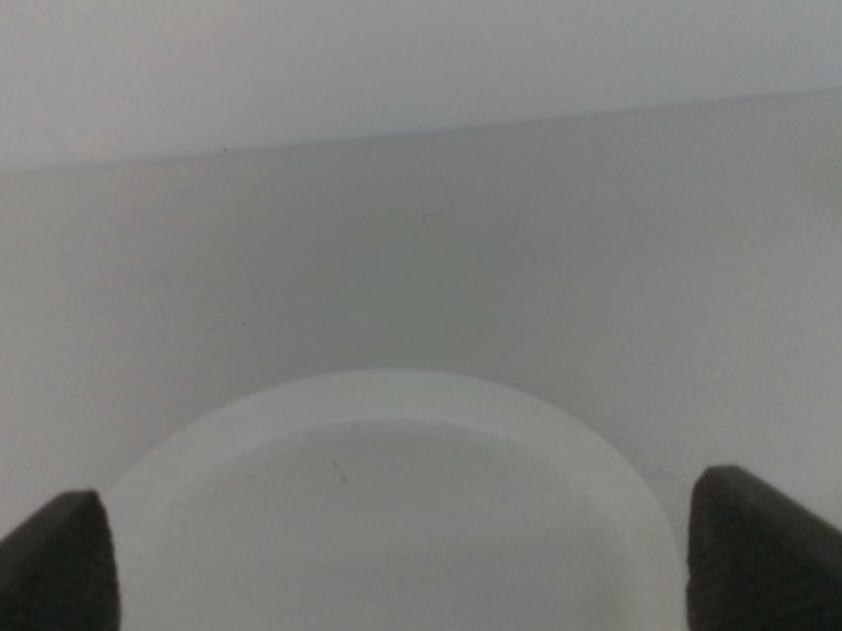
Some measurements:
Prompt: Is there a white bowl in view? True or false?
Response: true

